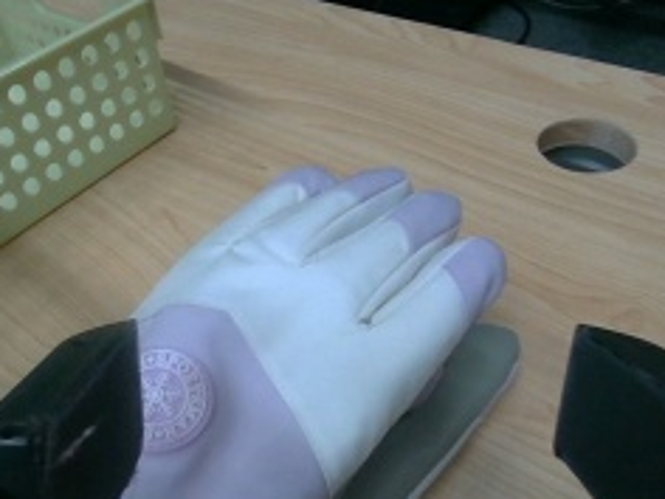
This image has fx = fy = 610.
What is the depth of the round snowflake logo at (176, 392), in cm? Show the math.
True size ≈ 2.6 cm
Edges: (176, 350), (176, 446)
Size in the image = 446 - 350 = 96 px
Distance = focal length * true size / size in the image = 610 * 2.6 / 96 = 16.5 cm
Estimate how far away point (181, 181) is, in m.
0.351
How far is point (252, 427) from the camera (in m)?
0.161
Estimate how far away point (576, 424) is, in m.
0.092
